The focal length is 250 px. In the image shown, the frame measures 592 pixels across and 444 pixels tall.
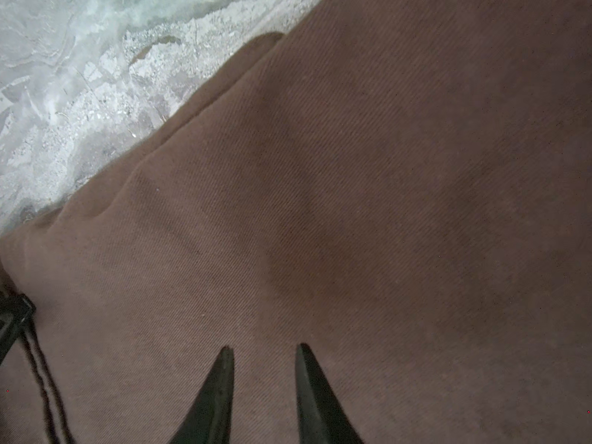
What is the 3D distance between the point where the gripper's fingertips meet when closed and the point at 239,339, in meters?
0.038

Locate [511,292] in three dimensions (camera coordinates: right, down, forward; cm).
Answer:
(7.9, 2.5, 10.6)

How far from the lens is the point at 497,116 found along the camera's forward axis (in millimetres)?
92

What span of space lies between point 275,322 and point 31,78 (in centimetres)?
24.2

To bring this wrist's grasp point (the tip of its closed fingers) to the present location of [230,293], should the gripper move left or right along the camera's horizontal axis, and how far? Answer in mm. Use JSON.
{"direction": "left", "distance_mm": 20}

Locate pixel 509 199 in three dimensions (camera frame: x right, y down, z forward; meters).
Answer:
(0.075, -0.008, 0.100)

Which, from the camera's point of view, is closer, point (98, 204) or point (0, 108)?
point (98, 204)

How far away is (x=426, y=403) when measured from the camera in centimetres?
11.4

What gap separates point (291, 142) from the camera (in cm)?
10.0

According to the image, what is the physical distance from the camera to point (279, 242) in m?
0.117

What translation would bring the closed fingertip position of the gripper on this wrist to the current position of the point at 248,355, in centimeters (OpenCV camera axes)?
(-1.1, 1.5, 3.3)

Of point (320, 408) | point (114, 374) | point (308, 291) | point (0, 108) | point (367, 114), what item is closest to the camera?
point (320, 408)

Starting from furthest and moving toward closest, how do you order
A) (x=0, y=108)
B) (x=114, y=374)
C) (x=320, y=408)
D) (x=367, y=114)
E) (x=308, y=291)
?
(x=0, y=108) > (x=114, y=374) > (x=308, y=291) > (x=367, y=114) > (x=320, y=408)

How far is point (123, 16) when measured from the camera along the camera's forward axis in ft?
0.455

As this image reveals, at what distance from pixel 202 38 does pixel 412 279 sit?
154 millimetres

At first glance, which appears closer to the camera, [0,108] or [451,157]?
[451,157]

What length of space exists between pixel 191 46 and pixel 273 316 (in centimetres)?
14.4

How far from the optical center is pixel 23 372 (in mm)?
162

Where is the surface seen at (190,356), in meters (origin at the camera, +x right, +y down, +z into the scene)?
(-0.060, 0.071, 0.134)

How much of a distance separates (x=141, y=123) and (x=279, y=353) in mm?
147

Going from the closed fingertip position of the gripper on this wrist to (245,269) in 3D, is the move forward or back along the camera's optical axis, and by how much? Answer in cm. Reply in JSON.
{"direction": "forward", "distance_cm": 2.8}

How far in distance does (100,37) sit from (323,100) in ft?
0.530

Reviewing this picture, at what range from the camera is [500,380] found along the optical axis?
10.8 centimetres

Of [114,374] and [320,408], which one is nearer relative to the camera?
[320,408]

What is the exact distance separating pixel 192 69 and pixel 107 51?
68 mm

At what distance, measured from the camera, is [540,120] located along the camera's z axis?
0.091 meters

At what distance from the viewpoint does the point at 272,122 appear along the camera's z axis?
9.7 cm
